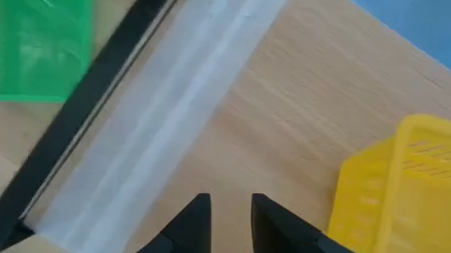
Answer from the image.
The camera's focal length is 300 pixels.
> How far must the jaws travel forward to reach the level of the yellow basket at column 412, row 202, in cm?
approximately 4.8 centimetres
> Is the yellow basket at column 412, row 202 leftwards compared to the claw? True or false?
false
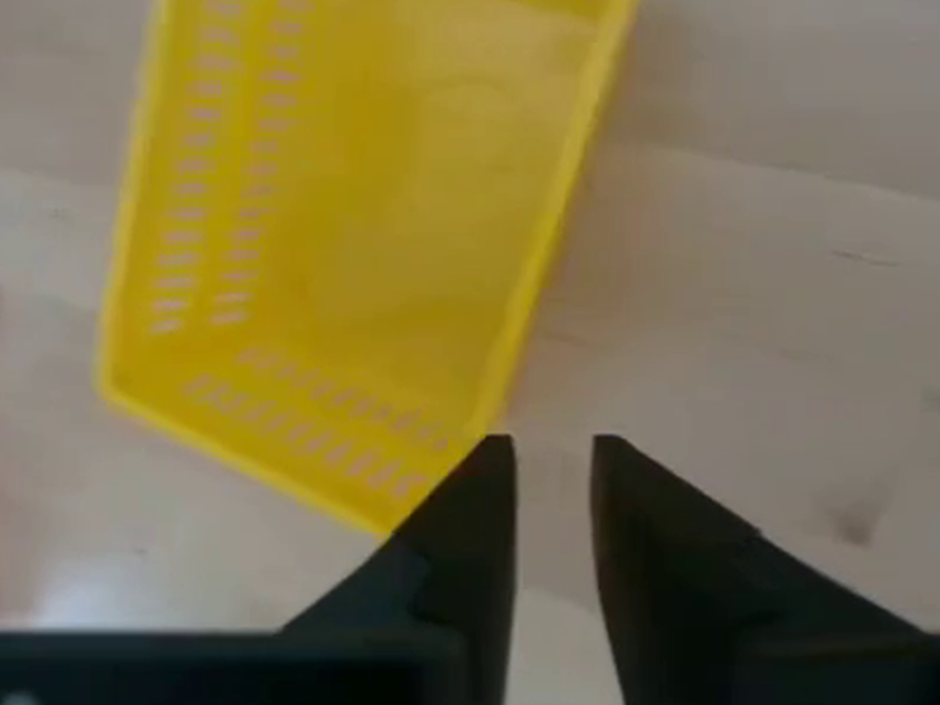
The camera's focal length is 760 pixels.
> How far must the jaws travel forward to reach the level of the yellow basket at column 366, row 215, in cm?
approximately 14.2 centimetres
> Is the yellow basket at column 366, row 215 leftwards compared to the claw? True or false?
true
